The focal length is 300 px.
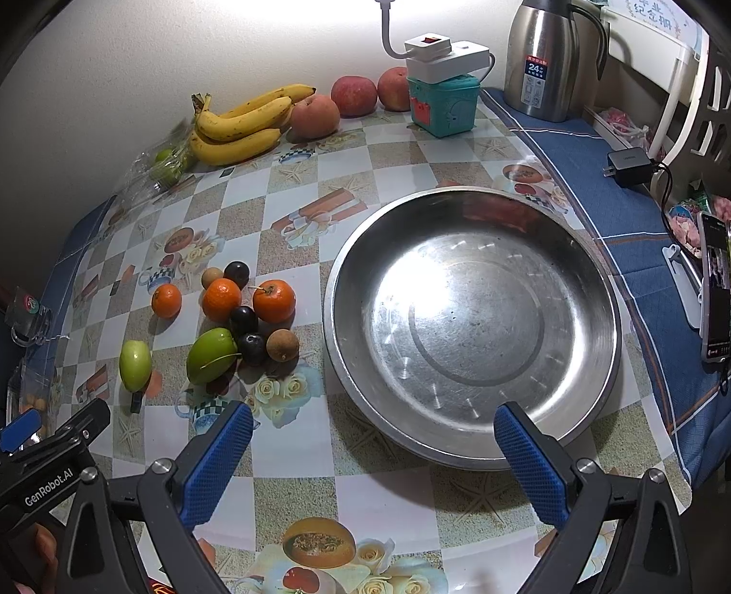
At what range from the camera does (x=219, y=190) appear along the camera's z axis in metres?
0.366

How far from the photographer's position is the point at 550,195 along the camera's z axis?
278 mm

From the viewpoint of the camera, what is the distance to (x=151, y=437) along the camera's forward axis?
207mm

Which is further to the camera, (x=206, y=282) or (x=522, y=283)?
(x=206, y=282)

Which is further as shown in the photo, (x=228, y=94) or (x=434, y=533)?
(x=228, y=94)

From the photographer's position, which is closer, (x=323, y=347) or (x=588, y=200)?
(x=323, y=347)

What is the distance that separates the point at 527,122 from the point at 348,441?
0.515 metres

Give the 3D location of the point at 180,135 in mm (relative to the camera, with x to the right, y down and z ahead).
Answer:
(-367, -330, 439)

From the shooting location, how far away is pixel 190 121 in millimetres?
439

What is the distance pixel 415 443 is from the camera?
156 millimetres

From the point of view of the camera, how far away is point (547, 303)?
0.220 metres

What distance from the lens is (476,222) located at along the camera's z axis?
0.261m

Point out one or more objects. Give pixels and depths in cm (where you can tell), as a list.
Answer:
- steel thermos [541,53]
- steel bowl [589,298]: 19.8 cm

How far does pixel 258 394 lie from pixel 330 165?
280mm

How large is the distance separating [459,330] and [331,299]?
0.101 m

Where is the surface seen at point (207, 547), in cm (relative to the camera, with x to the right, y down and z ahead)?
(-13.4, 20.2, 15.0)

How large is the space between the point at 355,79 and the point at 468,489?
1.744 feet

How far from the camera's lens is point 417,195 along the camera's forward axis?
0.254 meters
